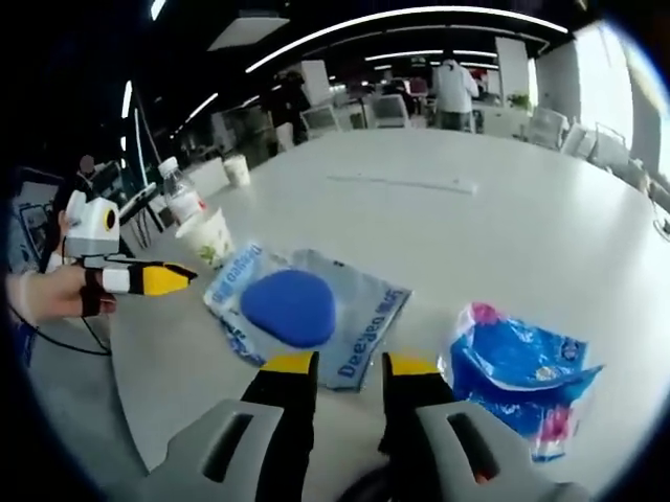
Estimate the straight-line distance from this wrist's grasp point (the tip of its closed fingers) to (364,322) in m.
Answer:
0.05

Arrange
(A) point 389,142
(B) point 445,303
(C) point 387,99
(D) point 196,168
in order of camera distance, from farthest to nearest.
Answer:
(C) point 387,99
(D) point 196,168
(A) point 389,142
(B) point 445,303

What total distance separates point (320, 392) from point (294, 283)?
11.3cm

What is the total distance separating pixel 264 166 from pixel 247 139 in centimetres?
469.5

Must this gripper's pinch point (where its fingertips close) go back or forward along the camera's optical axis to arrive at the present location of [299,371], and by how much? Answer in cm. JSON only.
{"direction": "back", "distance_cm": 4.4}

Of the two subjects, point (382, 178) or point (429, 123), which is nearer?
point (382, 178)

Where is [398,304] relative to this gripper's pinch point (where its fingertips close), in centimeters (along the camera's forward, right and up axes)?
(4.7, 3.1, 1.5)

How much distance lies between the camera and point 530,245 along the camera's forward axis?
207mm

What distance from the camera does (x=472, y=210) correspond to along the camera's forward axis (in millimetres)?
282

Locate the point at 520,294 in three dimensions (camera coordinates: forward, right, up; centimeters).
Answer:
(16.5, 17.1, -3.8)

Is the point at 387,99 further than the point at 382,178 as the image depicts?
Yes

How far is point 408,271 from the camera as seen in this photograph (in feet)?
0.73

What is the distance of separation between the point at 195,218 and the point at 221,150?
5124 millimetres

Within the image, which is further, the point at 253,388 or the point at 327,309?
the point at 327,309

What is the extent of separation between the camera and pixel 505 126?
185.5 cm

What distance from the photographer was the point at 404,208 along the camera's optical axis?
0.32 m

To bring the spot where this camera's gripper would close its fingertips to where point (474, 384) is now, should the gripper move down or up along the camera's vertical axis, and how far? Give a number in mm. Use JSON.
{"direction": "down", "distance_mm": 28}

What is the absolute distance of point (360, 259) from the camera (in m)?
0.25

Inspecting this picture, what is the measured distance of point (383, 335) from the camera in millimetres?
155

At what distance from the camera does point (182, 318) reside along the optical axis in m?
0.23

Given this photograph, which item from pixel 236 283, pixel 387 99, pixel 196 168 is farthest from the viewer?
pixel 387 99

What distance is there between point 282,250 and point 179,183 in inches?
7.87

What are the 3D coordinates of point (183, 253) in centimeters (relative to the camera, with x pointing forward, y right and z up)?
(36.4, -33.1, 0.3)

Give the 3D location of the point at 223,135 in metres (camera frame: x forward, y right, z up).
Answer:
(3.911, -2.771, 2.712)

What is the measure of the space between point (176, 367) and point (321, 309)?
0.19 m

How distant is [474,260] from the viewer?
21.2cm

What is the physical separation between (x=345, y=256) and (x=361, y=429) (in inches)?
7.27
